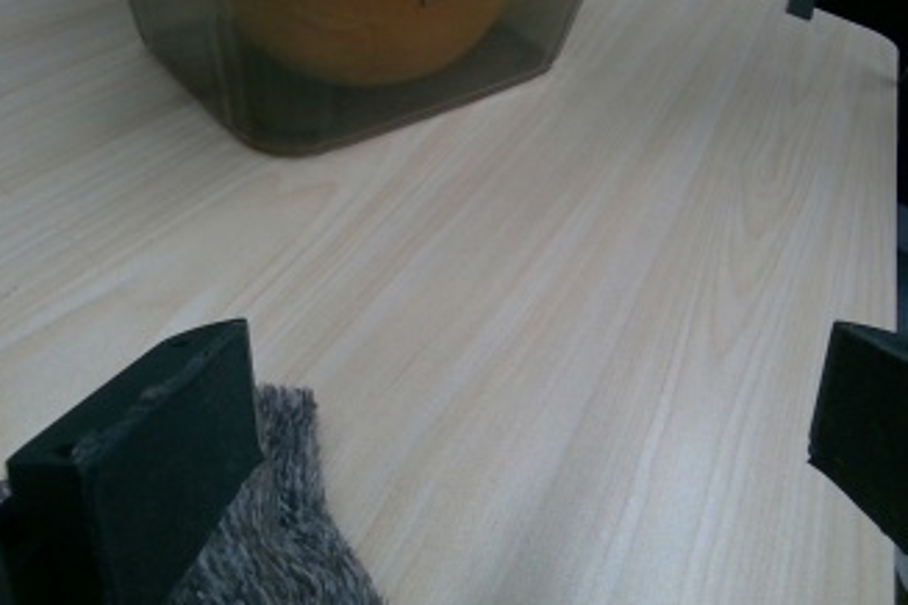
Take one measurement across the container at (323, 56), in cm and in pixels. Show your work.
Physical size ≈ 19.4 cm
Opposite edges: (162, 62), (551, 62)
Size in the image = 551 - 162 = 389 px
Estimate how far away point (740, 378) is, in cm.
22.2
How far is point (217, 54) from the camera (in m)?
0.22
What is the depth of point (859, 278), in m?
0.28
